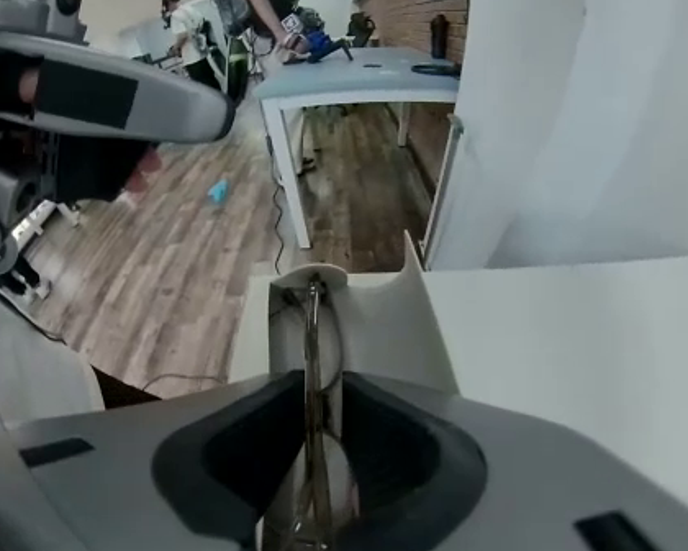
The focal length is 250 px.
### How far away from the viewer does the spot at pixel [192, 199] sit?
1475 mm

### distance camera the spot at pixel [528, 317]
156 mm

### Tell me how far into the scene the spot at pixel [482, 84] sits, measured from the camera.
432 mm

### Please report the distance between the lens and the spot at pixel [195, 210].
1397 mm

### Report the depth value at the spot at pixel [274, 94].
615 mm

